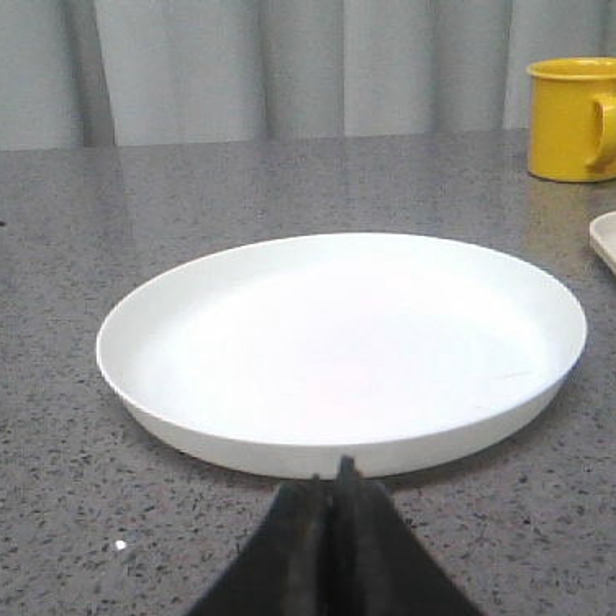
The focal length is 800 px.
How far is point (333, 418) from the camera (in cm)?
28.6
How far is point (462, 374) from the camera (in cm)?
31.0
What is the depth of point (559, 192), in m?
0.532
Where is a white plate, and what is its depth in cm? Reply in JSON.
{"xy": [343, 346], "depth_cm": 33.8}
